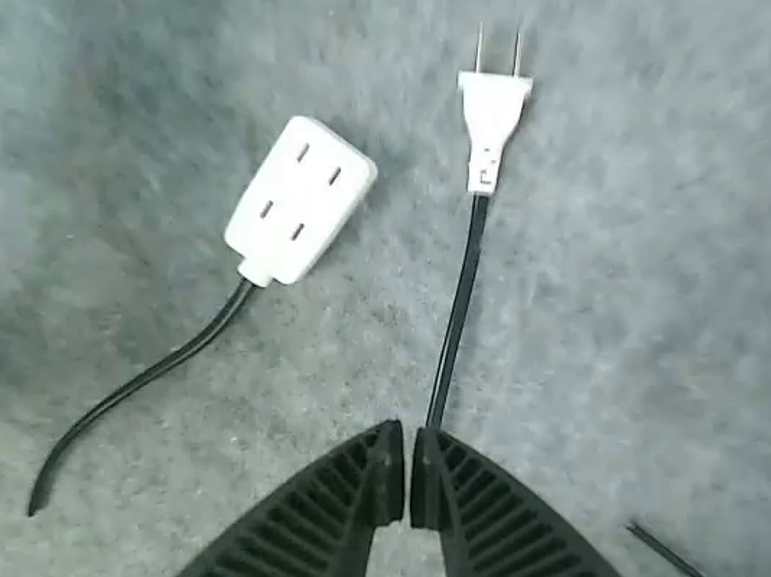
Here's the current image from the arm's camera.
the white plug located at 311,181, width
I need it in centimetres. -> 3.1
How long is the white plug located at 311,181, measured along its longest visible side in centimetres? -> 5.6
